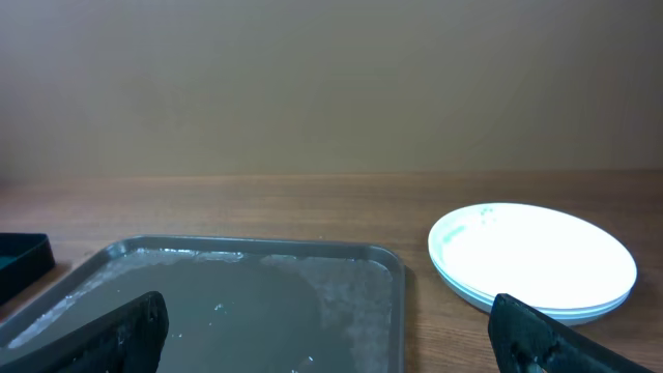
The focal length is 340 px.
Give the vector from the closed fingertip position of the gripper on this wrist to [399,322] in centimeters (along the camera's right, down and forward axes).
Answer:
(6.5, 9.0, 21.0)

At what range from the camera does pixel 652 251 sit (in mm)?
363

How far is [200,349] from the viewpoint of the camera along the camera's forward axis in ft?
1.014

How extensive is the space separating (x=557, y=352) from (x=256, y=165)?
63.7cm

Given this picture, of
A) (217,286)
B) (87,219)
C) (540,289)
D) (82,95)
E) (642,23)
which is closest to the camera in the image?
(540,289)

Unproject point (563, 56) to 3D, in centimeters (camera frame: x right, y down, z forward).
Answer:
(33.7, -18.5, 47.8)

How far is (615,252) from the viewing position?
1.054 ft

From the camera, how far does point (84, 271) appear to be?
16.77 inches

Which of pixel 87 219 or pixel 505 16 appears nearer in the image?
pixel 505 16

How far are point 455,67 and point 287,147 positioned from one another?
1.046 ft

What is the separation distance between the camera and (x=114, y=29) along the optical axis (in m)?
0.600

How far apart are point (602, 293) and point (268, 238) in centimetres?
37.1

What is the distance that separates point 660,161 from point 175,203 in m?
0.795

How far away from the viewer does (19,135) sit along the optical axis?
0.765 meters

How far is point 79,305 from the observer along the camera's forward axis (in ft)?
1.249

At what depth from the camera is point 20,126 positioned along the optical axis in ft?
2.471

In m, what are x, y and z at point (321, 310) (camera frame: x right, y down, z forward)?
(-0.007, 0.125, 0.337)

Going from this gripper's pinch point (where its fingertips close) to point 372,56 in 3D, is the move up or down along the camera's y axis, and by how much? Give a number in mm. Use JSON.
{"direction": "up", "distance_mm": 239}

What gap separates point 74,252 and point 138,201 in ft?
0.516

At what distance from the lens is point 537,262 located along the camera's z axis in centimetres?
36.5

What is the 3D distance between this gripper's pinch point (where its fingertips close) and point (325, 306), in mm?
262

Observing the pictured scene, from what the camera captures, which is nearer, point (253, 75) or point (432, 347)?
point (432, 347)

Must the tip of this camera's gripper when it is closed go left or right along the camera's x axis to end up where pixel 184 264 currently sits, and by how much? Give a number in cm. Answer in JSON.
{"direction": "left", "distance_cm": 18.4}

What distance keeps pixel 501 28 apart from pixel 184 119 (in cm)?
56.8

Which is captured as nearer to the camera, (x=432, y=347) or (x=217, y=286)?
(x=432, y=347)

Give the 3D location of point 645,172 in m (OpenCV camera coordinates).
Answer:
(0.496, -0.020, 0.521)

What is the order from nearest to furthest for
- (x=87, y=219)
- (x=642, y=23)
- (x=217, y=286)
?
(x=217, y=286) → (x=642, y=23) → (x=87, y=219)
